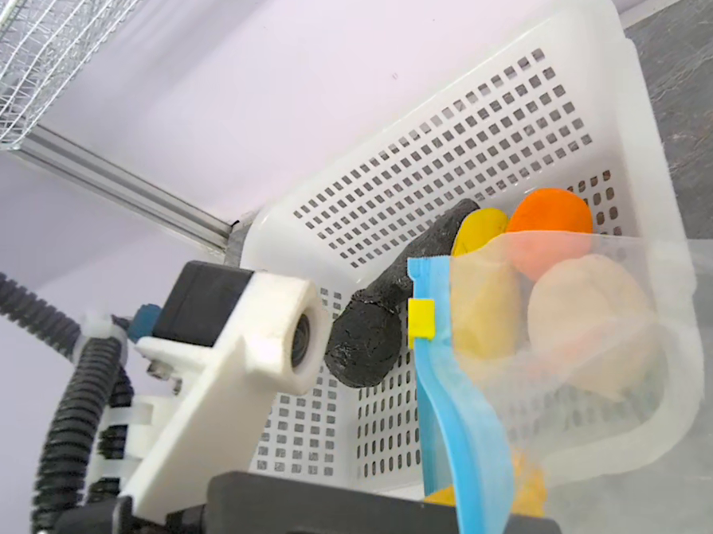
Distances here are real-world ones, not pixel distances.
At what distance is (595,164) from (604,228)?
0.052m

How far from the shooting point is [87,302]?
73.2cm

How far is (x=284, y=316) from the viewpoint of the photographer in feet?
0.571

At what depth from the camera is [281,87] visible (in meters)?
0.601

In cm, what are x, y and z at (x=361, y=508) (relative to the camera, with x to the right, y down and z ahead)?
(0.2, 5.0, 11.5)

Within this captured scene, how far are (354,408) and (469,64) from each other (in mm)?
278

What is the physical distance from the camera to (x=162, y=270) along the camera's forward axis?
0.803 meters

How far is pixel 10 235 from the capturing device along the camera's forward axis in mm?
703

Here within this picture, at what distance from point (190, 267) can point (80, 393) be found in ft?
0.171

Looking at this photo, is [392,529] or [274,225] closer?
[392,529]

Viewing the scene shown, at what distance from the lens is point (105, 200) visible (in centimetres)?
78.4

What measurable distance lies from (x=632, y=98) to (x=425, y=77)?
316 mm

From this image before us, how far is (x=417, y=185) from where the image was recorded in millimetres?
437

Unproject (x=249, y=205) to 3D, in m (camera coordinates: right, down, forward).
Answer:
(-0.139, -0.076, 0.807)

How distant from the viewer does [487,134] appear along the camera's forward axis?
15.31 inches

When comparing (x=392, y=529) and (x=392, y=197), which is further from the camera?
(x=392, y=197)

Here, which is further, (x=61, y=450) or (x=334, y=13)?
(x=334, y=13)

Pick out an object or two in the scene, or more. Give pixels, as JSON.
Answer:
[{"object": "zipper", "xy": [471, 459]}]
